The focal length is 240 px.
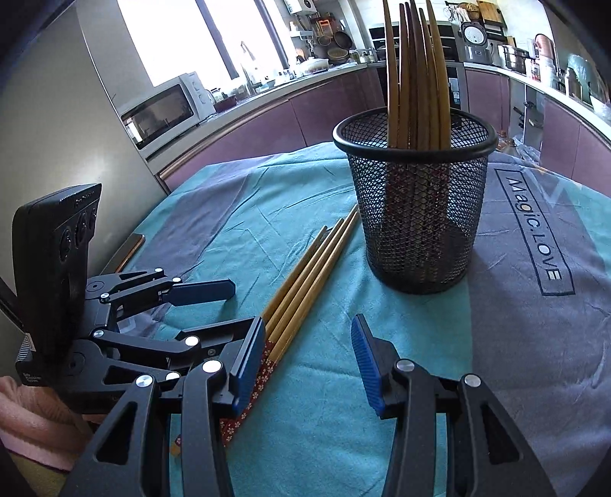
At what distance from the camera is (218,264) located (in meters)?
0.21

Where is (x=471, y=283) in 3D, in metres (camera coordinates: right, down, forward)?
(0.102, 0.012, 0.120)

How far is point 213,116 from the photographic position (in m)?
0.77

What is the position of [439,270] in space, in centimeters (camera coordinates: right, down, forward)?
(7.3, 0.3, 11.5)

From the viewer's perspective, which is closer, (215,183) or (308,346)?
(308,346)

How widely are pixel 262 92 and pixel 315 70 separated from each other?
576 mm

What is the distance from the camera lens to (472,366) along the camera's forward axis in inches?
3.52

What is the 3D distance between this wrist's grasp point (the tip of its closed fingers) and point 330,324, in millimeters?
14

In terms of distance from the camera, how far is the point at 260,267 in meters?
0.19

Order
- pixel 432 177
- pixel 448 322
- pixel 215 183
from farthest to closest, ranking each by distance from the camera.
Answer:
pixel 215 183, pixel 448 322, pixel 432 177

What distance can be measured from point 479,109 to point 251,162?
2.09 metres

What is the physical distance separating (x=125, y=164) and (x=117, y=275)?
41.5 centimetres

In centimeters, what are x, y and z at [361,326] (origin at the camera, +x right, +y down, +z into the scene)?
(2.5, 2.8, 10.1)

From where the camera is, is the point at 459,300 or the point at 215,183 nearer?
the point at 459,300

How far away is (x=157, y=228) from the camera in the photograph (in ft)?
1.06

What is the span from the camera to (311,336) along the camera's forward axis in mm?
133

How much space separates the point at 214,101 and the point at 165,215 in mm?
1118

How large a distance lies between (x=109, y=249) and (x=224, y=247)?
0.38 m

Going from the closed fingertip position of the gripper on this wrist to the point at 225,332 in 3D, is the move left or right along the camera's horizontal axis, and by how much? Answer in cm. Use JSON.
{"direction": "left", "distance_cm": 4.5}

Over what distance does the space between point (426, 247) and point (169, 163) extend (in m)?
0.68

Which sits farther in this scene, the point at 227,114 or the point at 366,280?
the point at 227,114

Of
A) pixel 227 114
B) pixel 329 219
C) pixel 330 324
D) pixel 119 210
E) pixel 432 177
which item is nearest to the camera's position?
pixel 432 177

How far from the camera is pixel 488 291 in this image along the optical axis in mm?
111

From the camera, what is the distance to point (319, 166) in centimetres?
25.6

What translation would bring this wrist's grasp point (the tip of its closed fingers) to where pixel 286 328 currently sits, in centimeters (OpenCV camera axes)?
(-1.3, 0.1, 0.8)

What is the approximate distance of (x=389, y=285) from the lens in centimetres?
13.9

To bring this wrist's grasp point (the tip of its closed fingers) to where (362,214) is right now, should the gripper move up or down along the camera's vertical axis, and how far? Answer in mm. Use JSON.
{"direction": "up", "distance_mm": 65}
